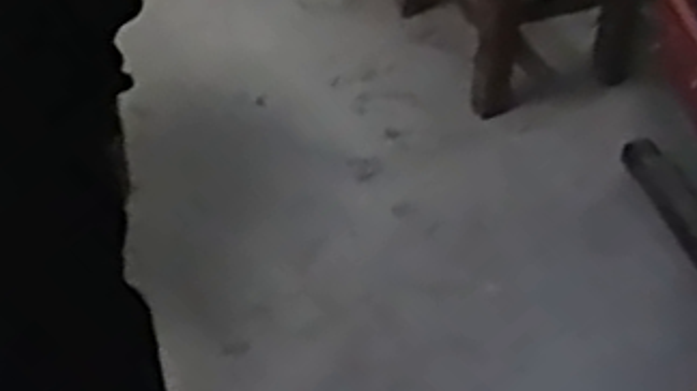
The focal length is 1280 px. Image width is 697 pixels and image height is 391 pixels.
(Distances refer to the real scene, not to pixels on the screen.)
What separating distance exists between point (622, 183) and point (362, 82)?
1.446 feet

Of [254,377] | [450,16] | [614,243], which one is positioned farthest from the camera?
[450,16]

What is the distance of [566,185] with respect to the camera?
183.3 cm

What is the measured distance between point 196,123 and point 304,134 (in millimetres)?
175

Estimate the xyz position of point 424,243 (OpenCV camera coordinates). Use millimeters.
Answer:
(103, 65, 1714)

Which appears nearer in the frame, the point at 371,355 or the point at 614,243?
the point at 371,355

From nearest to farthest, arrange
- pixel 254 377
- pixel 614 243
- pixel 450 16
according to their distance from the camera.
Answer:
pixel 254 377 < pixel 614 243 < pixel 450 16

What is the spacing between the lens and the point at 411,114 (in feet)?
6.480

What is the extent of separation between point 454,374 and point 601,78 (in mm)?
794

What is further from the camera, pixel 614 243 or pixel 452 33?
pixel 452 33

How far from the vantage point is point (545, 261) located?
5.688 feet

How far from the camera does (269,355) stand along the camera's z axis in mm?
1623

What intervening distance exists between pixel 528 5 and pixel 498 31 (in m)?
0.074

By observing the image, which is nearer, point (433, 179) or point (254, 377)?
point (254, 377)

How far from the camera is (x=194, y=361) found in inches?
63.36

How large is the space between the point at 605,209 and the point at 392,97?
15.39 inches

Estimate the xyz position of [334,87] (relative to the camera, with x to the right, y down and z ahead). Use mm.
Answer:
(-21, -171, 2013)

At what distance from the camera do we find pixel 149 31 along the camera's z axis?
7.498ft

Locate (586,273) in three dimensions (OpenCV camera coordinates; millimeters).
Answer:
(324, 107, 1725)

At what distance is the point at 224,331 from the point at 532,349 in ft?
1.296

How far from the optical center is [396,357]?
1.609m

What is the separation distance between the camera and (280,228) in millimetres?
1796

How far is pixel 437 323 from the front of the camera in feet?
5.408
